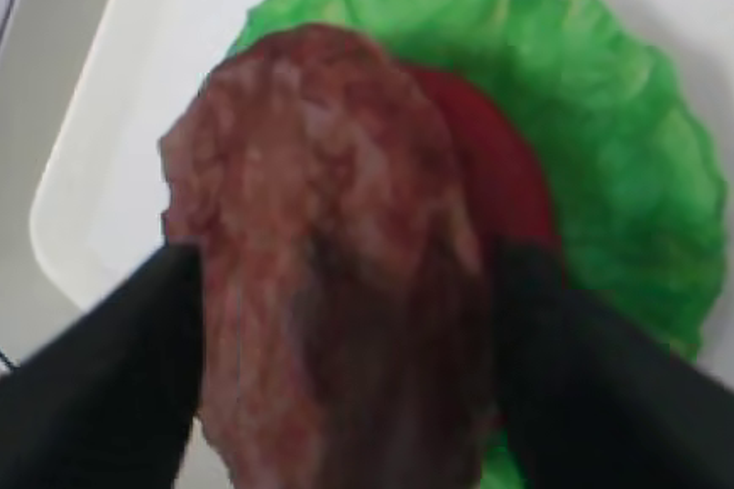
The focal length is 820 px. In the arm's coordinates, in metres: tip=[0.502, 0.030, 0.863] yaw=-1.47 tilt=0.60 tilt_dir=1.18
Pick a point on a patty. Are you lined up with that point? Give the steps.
Patty: at (327, 340)
Spot straight below the gripper: (346, 297)
Error right in the image ~ 0.004 m
Error up in the image ~ -0.001 m
Image right, in the arm's axes = (cos(yaw), sin(yaw)) = (cos(-1.47), sin(-1.47)) = (0.101, -0.995)
Image up, in the arm's axes = (-sin(yaw), cos(yaw)) = (0.995, 0.101)
Move = error right * image right + error up * image up = 0.004 * (0.101, -0.995) + (-0.001) * (0.995, 0.101) = (-0.001, -0.004) m
Goal = tip + move = (0.502, 0.030) + (-0.001, -0.004) = (0.501, 0.026) m
Length of the move = sqrt((-0.001)**2 + (-0.004)**2) = 0.004 m
Lined up (within 0.02 m)? 0.004 < 0.02, so yes
